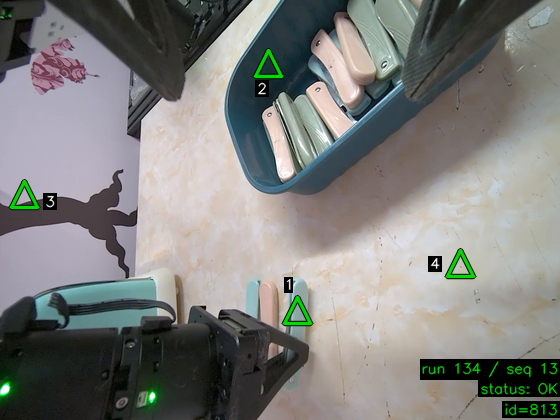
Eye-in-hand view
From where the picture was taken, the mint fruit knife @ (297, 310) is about 24 centimetres away.
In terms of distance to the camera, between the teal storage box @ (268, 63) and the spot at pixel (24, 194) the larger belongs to the spot at pixel (24, 194).
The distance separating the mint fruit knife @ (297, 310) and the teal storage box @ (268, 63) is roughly 26 centimetres.
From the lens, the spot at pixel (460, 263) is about 16 centimetres away.
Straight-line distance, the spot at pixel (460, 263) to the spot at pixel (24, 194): 75 centimetres.
